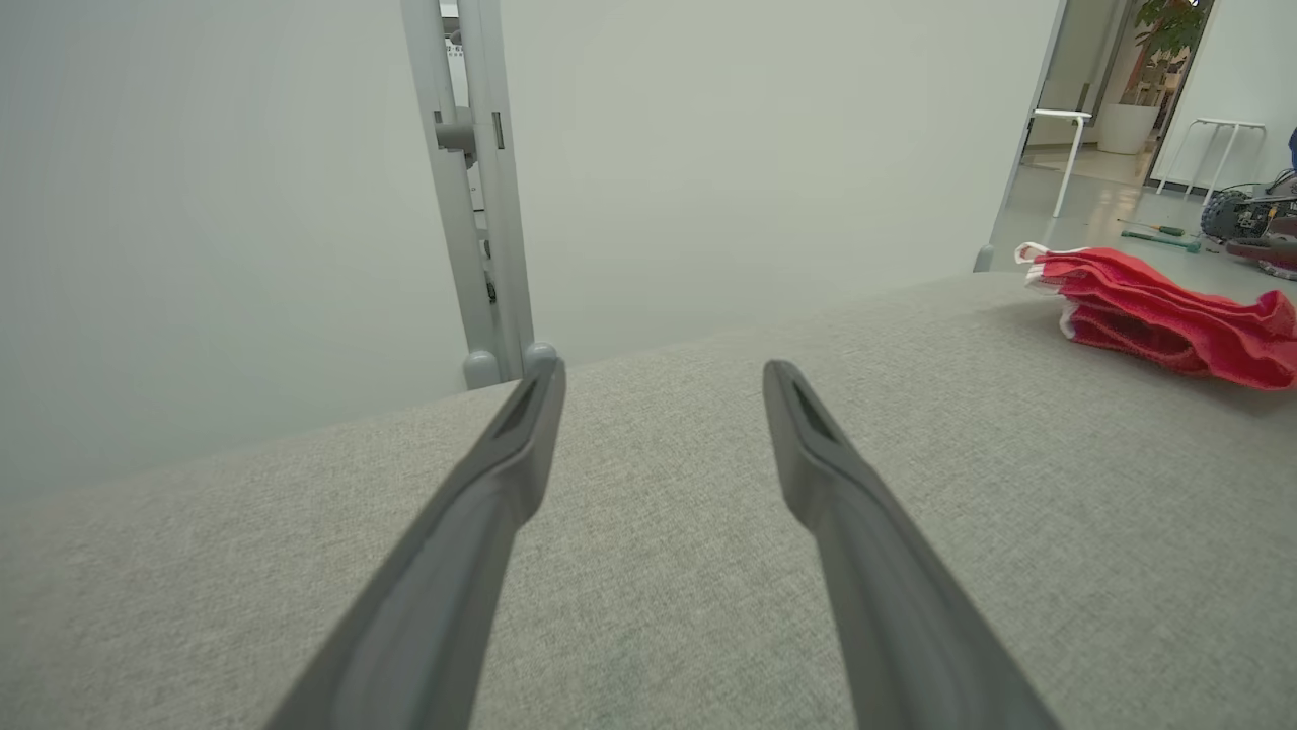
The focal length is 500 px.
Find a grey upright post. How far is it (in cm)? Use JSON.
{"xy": [503, 203], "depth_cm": 52.7}
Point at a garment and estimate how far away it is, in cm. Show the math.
Location: (1156, 313)
Endpoints: (1145, 359), (1166, 277)
Apparent span = sqrt((1166 - 1145)**2 + (359 - 277)**2) = 85 px
Real span ~ 5.2 cm
Depth = focal length * real span / apparent span = 500 * 5.2 / 85 = 30.6 cm
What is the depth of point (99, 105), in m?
0.363
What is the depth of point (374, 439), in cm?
25.2
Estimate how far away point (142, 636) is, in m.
0.149
